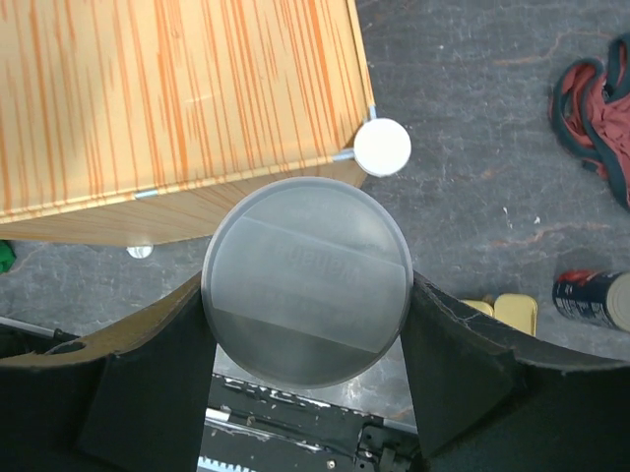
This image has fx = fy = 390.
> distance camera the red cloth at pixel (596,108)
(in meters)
0.520 m
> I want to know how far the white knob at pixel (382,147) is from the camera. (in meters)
0.241 m
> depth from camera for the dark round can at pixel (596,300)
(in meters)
0.445 m
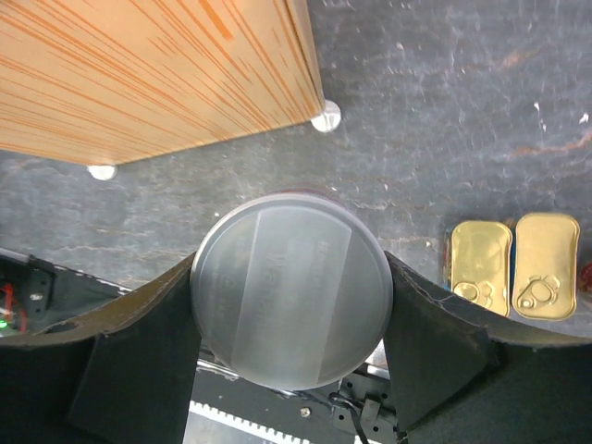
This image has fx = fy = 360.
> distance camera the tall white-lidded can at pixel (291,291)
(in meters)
0.115 m
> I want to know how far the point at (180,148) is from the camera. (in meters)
0.446 m
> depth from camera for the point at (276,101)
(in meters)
0.341 m
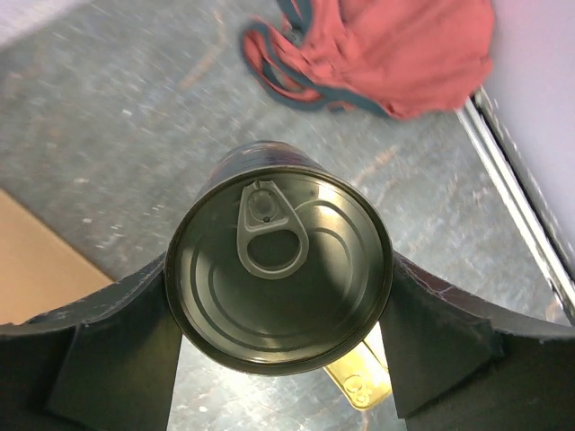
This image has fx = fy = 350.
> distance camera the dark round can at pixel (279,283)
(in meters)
0.119 m
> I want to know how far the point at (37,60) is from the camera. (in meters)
0.463 m
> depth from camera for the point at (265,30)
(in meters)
0.401 m
